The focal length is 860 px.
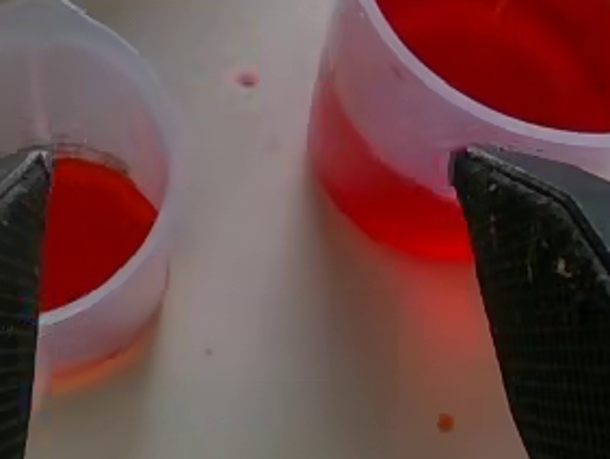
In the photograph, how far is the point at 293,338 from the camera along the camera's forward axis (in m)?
0.258

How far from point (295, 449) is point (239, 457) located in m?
0.016

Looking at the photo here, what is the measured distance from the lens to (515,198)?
0.090 metres

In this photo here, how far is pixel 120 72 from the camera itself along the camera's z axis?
203 millimetres

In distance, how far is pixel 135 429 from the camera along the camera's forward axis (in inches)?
9.60

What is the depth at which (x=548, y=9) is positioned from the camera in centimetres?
25.0

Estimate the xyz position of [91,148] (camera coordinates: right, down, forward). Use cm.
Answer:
(-6.0, -2.2, 23.7)

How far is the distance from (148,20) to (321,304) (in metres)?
0.110

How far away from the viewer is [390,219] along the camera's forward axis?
0.804ft

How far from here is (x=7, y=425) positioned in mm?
75

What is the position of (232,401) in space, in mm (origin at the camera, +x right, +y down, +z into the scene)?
(-21, 48, 250)

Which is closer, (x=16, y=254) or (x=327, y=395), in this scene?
(x=16, y=254)

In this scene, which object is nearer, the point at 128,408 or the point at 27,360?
the point at 27,360

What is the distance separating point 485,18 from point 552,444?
0.189 meters

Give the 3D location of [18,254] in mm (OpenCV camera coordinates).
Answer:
(-27, 3, 81)

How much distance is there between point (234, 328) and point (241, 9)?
0.356ft

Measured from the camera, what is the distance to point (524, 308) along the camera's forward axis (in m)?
0.089

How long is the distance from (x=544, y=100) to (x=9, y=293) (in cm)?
20.9

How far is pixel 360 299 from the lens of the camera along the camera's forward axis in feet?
0.867

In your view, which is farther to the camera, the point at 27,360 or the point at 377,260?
the point at 377,260
